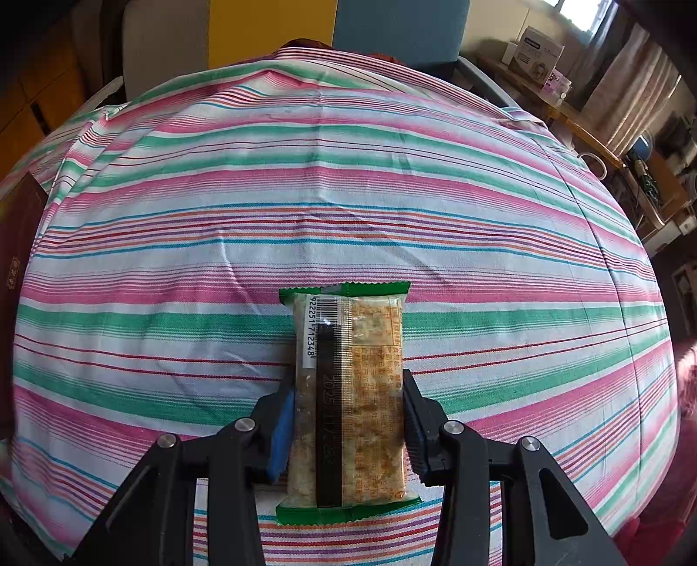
Q1. How far back from the lens is the striped tablecloth at [349, 196]? (Unit: metres) Tell me briefly.
A1. Maybe 0.172 m.

Q2. Tell me how far into the scene the point at [519, 383] sits, measured from the camera. (Unit: metres) Answer in a sentence.
A2. Its depth is about 0.133 m.

Q3. Give me the range from the camera to the point at [446, 475]. (Unit: metres) Tell me briefly.
A3. About 0.064 m from the camera.

Q4. How long would a straight line from the point at [232, 398] to the striped tablecloth at [349, 196] be? (Unit: metres) Tell me briefly.
A4. Roughly 0.142 m in a straight line.

Q5. Camera distance of the point at [285, 491]? (Unit: metres) Tell me briefly.
A5. 0.098 m, roughly.

Q6. how far away is the point at [397, 506] from the point at [430, 446]
(Unit: metres) Tell me briefly.
A6. About 0.041 m apart.

